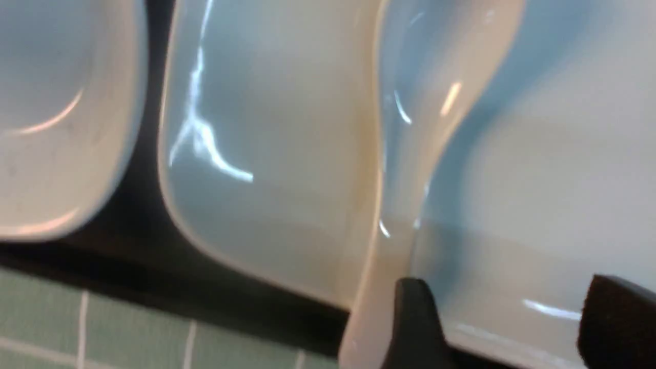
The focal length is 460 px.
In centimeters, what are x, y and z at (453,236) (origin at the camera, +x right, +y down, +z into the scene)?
(4.2, 1.5, 16.7)

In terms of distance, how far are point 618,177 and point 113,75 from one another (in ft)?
0.553

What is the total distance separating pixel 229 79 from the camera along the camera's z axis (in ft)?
0.503

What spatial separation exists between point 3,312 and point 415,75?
0.204 meters

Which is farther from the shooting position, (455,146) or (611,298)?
(455,146)

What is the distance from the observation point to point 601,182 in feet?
0.523

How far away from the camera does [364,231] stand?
0.168 m

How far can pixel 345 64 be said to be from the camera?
0.152 meters

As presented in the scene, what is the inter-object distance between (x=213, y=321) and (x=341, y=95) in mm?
109

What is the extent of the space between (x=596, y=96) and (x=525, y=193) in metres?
0.038

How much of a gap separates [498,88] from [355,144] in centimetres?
5.1

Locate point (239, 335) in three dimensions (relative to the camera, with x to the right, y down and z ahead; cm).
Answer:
(-4.2, 6.1, 19.9)

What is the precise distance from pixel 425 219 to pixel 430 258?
15 mm

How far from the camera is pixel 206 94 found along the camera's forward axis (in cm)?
15.5

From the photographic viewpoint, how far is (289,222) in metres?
0.171

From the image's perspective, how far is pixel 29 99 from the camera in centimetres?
16.6

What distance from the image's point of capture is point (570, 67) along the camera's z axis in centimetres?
15.0

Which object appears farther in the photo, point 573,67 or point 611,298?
point 573,67

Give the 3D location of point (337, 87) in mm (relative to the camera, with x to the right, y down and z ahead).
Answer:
(0, -35, 154)

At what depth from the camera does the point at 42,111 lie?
16.6 centimetres

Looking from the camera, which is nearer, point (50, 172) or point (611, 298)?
point (611, 298)
